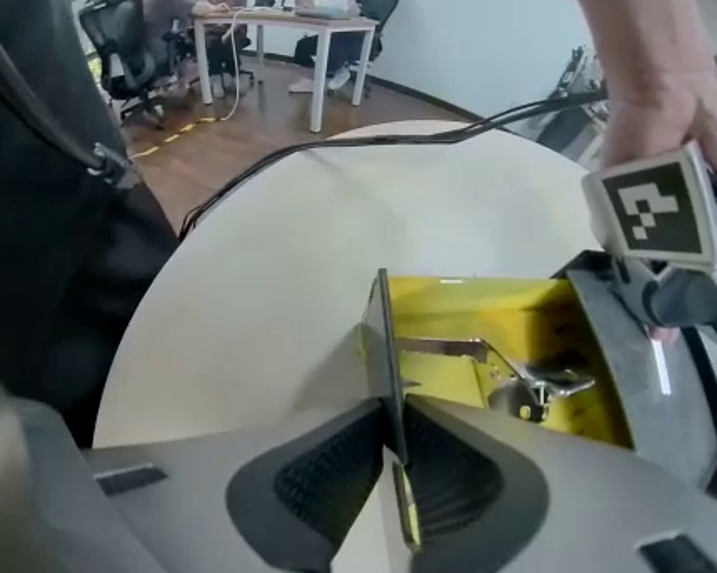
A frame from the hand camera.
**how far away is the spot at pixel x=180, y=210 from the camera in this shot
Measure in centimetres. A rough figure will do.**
125cm

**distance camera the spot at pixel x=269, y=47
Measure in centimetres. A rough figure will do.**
238cm

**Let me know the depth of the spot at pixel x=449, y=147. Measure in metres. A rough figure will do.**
0.30m

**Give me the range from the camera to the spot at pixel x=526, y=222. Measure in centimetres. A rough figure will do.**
25cm

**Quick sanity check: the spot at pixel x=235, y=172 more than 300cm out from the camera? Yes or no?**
no

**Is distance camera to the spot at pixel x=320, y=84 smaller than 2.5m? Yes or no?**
yes

